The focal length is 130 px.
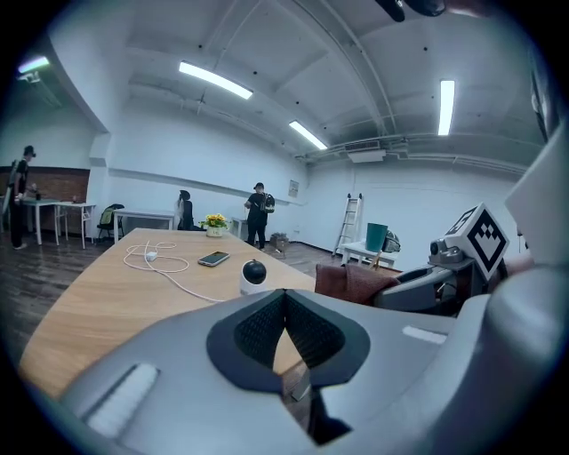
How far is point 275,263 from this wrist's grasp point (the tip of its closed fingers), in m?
0.56

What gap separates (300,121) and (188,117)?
2.56m

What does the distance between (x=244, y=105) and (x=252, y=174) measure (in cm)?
172.1

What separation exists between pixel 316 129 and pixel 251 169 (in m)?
2.03

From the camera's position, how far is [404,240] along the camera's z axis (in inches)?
100.98

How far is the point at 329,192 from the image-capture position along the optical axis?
13.771 feet

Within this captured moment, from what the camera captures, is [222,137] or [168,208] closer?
[168,208]

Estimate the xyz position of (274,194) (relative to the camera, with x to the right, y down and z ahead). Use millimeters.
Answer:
(-279, -930, 4044)

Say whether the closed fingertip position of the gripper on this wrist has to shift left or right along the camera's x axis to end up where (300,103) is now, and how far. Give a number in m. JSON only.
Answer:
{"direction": "right", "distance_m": 0.369}

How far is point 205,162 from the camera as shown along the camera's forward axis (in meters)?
2.66

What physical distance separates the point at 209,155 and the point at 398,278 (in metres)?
3.56

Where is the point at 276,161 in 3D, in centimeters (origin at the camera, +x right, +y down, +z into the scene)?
(-22.4, -193.9, 388.2)

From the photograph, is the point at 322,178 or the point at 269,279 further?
the point at 322,178

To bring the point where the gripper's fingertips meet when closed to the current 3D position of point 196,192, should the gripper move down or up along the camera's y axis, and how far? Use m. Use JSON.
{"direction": "up", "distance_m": 0.791}

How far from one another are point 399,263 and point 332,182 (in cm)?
305.8

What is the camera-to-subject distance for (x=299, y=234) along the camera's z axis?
195.77 inches

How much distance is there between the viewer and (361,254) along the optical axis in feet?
4.15

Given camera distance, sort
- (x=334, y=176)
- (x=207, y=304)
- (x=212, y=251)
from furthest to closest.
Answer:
1. (x=334, y=176)
2. (x=212, y=251)
3. (x=207, y=304)

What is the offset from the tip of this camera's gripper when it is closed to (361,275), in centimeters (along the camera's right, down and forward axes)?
(9.5, 1.4, 4.6)

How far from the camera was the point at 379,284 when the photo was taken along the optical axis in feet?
0.45

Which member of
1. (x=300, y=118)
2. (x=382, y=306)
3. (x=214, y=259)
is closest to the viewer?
(x=382, y=306)

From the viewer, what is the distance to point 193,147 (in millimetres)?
2392

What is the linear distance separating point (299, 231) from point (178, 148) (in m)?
4.39

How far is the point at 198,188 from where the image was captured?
274.8cm

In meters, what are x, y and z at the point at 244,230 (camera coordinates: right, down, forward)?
(-1.081, 0.172, 3.599)

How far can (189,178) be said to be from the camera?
251.1 cm

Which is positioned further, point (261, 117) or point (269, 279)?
point (261, 117)
